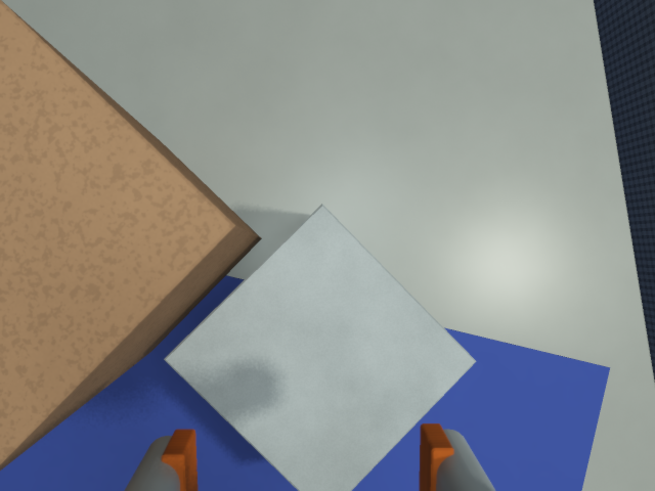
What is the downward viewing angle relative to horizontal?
~85°
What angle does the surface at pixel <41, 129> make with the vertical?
~90°
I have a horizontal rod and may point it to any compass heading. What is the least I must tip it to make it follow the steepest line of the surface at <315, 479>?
~0°
